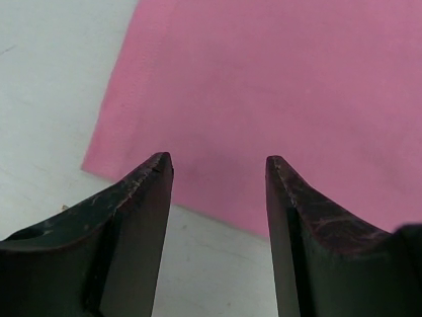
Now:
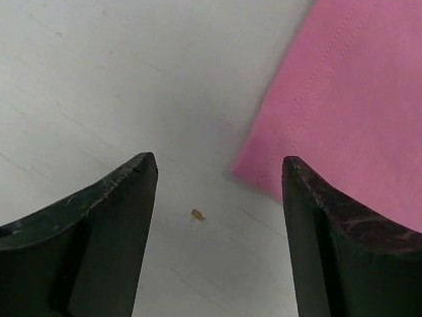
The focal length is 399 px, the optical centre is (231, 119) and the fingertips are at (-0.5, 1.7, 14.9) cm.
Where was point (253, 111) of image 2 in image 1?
[94, 120]
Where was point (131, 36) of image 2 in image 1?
[5, 82]
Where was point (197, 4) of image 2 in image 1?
[50, 50]
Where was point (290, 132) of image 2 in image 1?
[122, 130]
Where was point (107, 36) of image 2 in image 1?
out of view
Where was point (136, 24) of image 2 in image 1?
[8, 73]
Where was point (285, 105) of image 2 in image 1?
[116, 110]
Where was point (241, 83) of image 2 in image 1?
[85, 101]
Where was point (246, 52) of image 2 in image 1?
[86, 78]
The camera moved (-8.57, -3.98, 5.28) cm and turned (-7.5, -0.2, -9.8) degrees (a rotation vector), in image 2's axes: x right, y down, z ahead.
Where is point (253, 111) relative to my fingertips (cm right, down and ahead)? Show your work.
Match in image 1: (94, 120)
Lens distortion: small
With the camera's turn undone = (94, 120) rotated by (7.5, 0.2, 9.8) degrees = (100, 44)
Shift in x = 100 - 253 = -153 px
Pixels from centre = 100 - 231 = -131 px
Depth = (focal length * move right - pixels from centre * move ahead) / shift = (399 * (-8.57) - (-131) * 5.28) / (-153) = (-3419.43 - (-691.68)) / (-153) = -2727.75 / (-153) = 17.8 cm
Right of the camera = (x - centre x) * depth / focal length = (253 - 231) * 17.8 / 399 = 1.0 cm
Down from the camera = (y - centre y) * depth / focal length = (111 - 119) * 17.8 / 399 = -0.4 cm
Offset = (right, down, depth) - fingertips = (1.0, -0.4, 17.8) - (-0.5, 1.7, 14.9) = (1.5, -2.1, 2.9) cm
Between the fingers? no
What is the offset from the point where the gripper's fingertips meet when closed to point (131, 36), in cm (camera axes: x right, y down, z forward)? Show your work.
Match in image 1: (5, 82)
Lens distortion: small
With the camera's turn undone = (5, 82) rotated by (7.5, 0.2, 9.8) degrees = (15, -10)
Shift in x = 15 - 131 = -116 px
Pixels from centre = 15 - 231 = -216 px
Depth = (focal length * move right - pixels from centre * move ahead) / shift = (399 * (-8.57) - (-216) * 5.28) / (-116) = (-3419.43 - (-1140.48)) / (-116) = -2278.95 / (-116) = 19.6 cm
Right of the camera = (x - centre x) * depth / focal length = (131 - 231) * 19.6 / 399 = -4.9 cm
Down from the camera = (y - centre y) * depth / focal length = (36 - 119) * 19.6 / 399 = -4.1 cm
Offset = (right, down, depth) - fingertips = (-4.9, -4.1, 19.6) - (-0.5, 1.7, 14.9) = (-4.4, -5.8, 4.7) cm
Between the fingers? no
